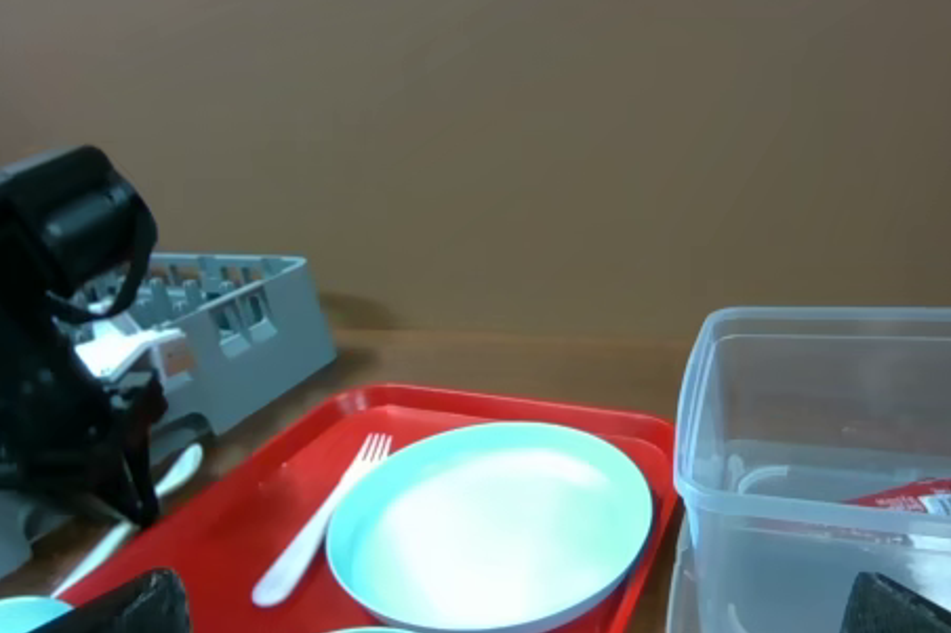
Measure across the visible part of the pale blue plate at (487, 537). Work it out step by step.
True size ≈ 18.0 cm
Edge pixels: (329, 533), (646, 533)
Size in pixels = 646 − 329 = 317 px
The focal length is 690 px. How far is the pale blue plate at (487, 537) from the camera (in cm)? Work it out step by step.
Distance from the camera = focal length × true size / size in pixels = 690 × 18.0 / 317 = 39.2 cm
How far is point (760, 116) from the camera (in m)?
0.516
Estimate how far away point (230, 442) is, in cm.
52.6
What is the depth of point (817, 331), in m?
0.377
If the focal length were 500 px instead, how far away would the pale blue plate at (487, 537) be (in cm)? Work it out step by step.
Distance from the camera = focal length × true size / size in pixels = 500 × 18.0 / 317 = 28.4 cm
